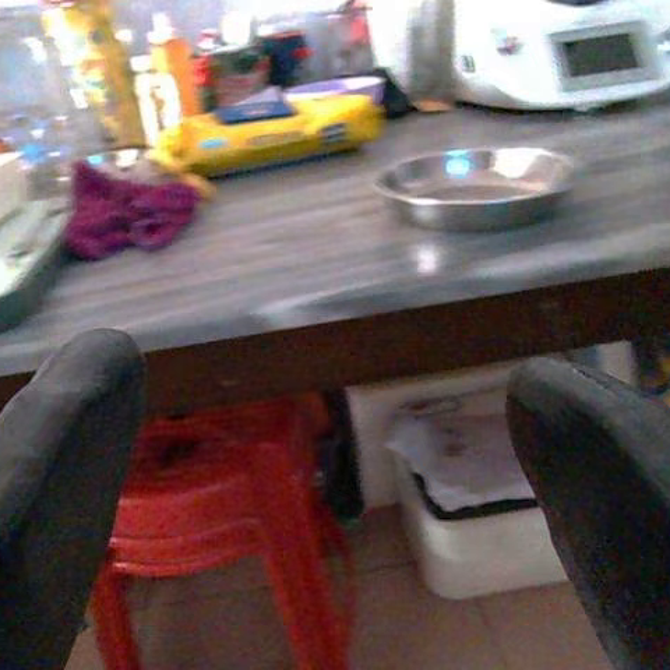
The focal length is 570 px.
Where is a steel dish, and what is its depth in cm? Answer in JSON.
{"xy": [476, 182], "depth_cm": 46.1}
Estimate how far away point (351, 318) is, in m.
0.348
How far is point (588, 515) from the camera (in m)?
0.077
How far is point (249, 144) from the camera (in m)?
0.606
